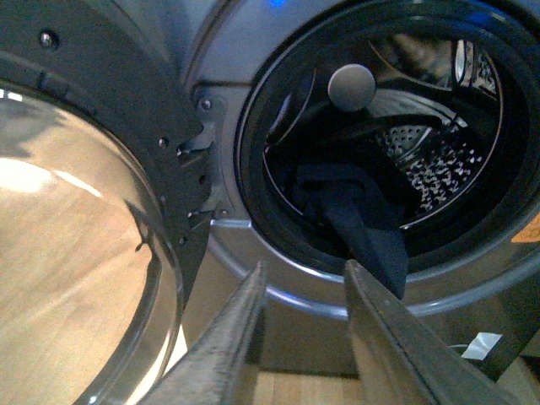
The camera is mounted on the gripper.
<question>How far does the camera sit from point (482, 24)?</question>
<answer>Looks like 30.9 centimetres.</answer>
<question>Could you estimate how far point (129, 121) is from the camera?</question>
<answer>Somewhere near 27.4 centimetres.</answer>
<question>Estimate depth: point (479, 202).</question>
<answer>Somewhere near 47.1 centimetres.</answer>
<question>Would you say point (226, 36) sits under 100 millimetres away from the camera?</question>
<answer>No</answer>
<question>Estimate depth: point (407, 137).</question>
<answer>Depth: 81.1 centimetres.</answer>
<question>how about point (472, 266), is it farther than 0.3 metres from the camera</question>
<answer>Yes</answer>
